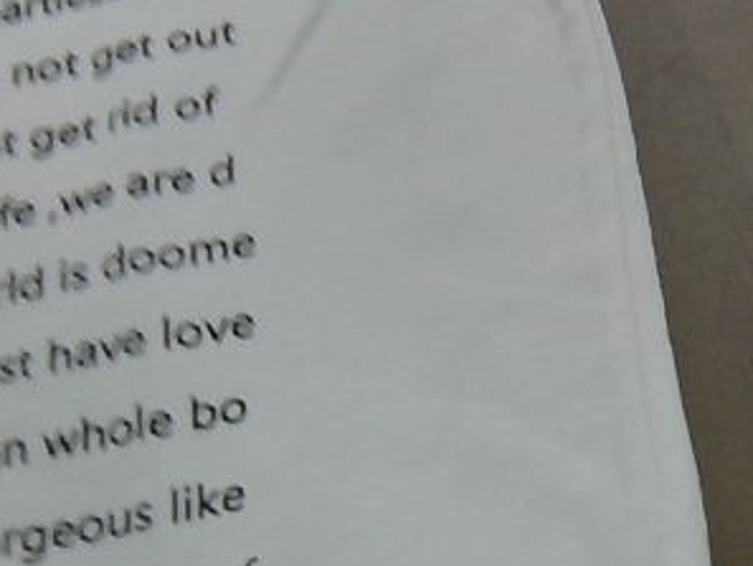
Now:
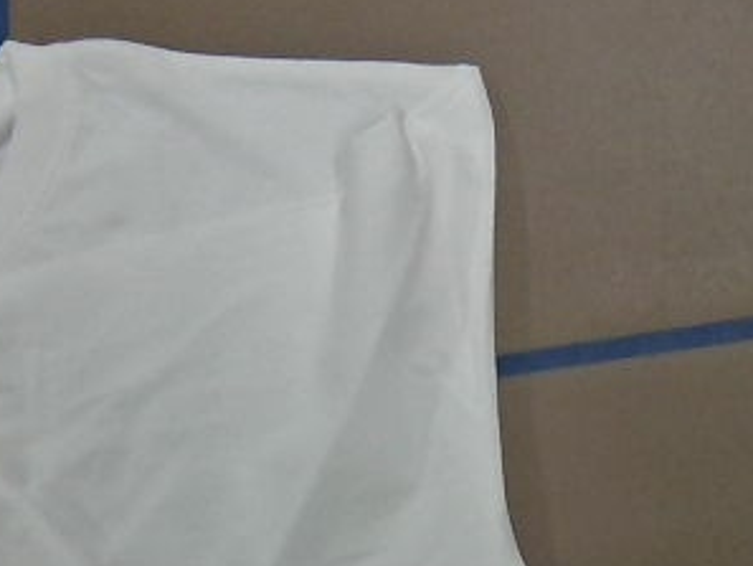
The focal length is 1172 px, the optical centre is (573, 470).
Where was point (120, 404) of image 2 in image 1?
out of view
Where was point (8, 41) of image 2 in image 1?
out of view
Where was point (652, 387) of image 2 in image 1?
out of view
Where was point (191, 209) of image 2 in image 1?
out of view
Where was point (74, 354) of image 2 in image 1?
out of view
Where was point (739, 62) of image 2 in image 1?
out of view
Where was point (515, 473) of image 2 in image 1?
out of view
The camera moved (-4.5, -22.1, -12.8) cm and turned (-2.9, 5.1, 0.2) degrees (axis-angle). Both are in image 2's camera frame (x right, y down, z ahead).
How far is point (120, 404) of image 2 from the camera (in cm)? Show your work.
Match in image 1: out of view, so can't triangulate
Estimated depth ≈ 46.6 cm
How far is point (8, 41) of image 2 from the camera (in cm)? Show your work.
Match in image 1: out of view, so can't triangulate
Estimated depth ≈ 52.3 cm
